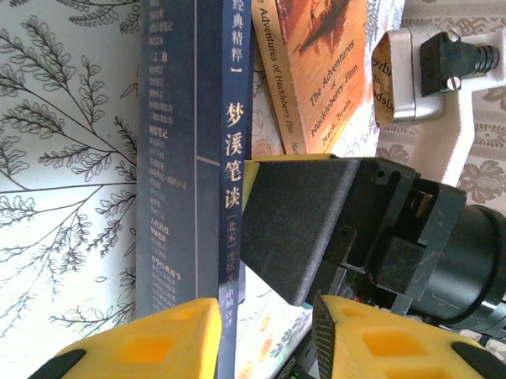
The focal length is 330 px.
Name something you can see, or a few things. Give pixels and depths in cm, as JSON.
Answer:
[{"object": "orange-brown book", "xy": [325, 49], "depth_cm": 21.4}]

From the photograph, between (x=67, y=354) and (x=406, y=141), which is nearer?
(x=67, y=354)

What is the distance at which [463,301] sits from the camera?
0.134 meters

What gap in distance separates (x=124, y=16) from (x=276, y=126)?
131mm

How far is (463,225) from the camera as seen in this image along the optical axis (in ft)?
0.441

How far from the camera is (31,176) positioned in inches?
4.29

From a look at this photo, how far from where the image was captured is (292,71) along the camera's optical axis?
0.622ft

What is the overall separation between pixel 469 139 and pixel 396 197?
1.99 inches

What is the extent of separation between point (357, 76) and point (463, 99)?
6.14 inches

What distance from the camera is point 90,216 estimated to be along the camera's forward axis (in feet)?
0.428

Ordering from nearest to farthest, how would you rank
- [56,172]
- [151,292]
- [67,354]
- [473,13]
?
1. [67,354]
2. [56,172]
3. [151,292]
4. [473,13]

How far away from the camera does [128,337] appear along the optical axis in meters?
0.070

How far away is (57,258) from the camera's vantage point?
0.404 feet

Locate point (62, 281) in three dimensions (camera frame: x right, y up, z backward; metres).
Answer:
(-0.074, -0.036, -0.127)

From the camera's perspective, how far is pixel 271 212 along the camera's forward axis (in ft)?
0.400

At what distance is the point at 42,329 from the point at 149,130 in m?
0.086

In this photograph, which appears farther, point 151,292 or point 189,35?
point 151,292

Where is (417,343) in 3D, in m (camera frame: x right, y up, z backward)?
(0.033, -0.031, -0.064)
